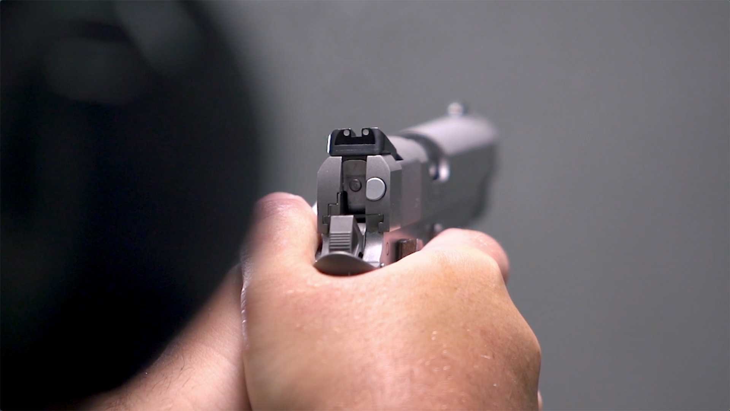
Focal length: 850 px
Along the viewing direction, how far away is the pistol seen at x=399, y=189? Give it in m. Digits only.
0.305

what is distance of pixel x=373, y=195 to the camera
Give it in m. Digits only.
0.289

What depth would a depth sensor at the camera report for pixel x=267, y=254? Give it in m. Digits only.
0.276

the depth at pixel x=386, y=337? Give it in m. Digits only.
0.248

At what distance from the camera does pixel x=477, y=297 appear? Give it in m. Digits only.
0.266

Q: distance between pixel x=386, y=337 and the pistol seen at x=399, y=189? Give it in m. Digits only.
0.072

